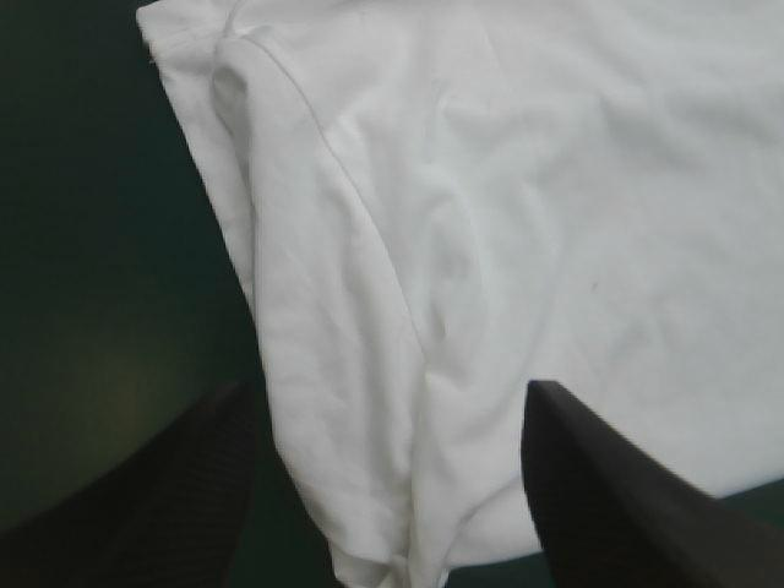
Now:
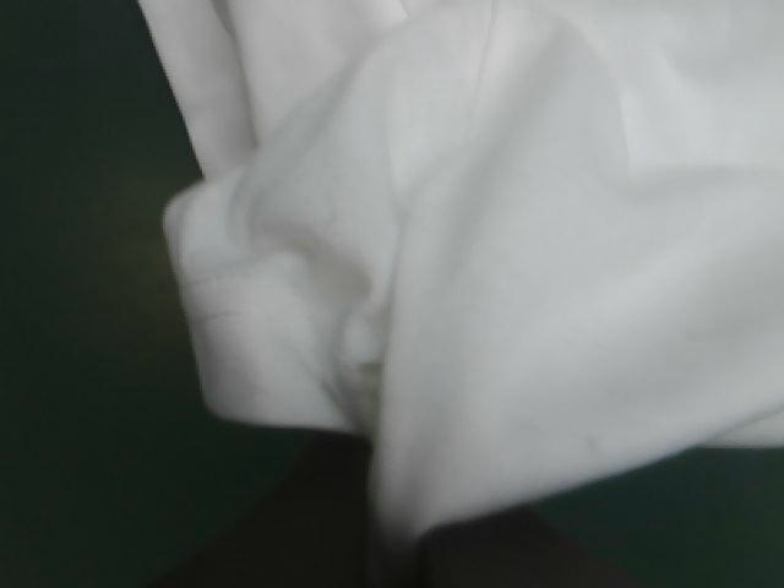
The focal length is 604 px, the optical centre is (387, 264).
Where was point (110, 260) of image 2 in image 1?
[207, 288]
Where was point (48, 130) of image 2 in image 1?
[178, 205]
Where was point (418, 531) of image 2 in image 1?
on the gripper
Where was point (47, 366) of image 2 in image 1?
[153, 366]
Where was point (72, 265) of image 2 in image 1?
[181, 292]
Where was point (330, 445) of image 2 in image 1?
on the gripper
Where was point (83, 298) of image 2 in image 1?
[185, 315]
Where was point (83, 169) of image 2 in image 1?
[198, 229]
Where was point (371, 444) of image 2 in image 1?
on the gripper
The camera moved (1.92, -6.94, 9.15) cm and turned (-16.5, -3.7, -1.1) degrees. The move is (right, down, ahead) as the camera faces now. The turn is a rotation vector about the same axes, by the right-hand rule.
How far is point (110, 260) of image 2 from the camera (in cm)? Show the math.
In image 1: (207, 288)
Lens distortion: small
Without the rotation = (207, 288) rotated by (16.5, 3.7, 1.1) degrees = (245, 109)
Shift in y = 109 - 260 = -151 px
Pixels from centre = 109 - 264 = -155 px
Depth = (focal length · move down - pixels from centre · move ahead) / shift = (604 · (-6.94) - (-155) · 9.15) / (-151) = (-4191.76 - (-1418.25)) / (-151) = -2773.51 / (-151) = 18.4 cm
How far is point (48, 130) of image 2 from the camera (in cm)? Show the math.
In image 1: (178, 205)
Lens distortion: small
Without the rotation = (178, 205) rotated by (16.5, 3.7, 1.1) degrees = (210, 18)
Shift in x = 210 - 48 = 162 px
Pixels from centre = 210 - 387 = -177 px
Depth = (focal length · move right - pixels from centre · move ahead) / shift = (604 · 1.92 - (-177) · 9.15) / 162 = (1159.68 - (-1619.55)) / 162 = 2779.23 / 162 = 17.2 cm
